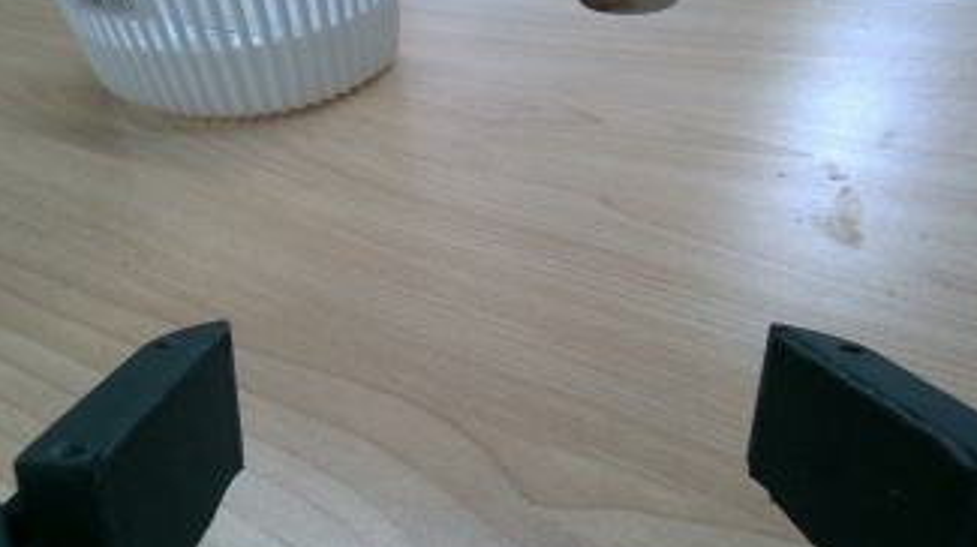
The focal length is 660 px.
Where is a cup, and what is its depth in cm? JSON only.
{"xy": [229, 40], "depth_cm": 24.2}
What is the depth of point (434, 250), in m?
0.200
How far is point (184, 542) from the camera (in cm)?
8.1
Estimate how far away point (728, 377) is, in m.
0.158
